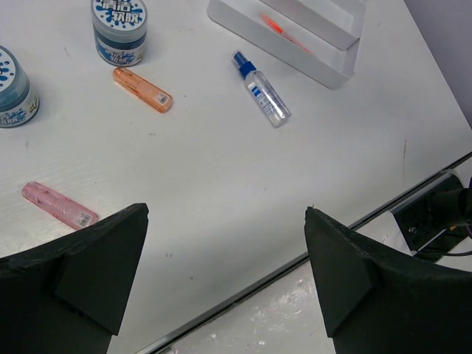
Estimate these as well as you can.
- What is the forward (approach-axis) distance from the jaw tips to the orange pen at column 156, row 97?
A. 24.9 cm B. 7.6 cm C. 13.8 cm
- A
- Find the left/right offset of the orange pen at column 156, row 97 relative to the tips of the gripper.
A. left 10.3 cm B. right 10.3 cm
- A
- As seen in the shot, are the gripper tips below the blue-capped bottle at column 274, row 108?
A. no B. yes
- B
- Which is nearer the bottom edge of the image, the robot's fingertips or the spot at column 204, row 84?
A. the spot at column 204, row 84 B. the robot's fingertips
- B
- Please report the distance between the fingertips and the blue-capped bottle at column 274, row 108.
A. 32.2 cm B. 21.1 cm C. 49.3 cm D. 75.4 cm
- A
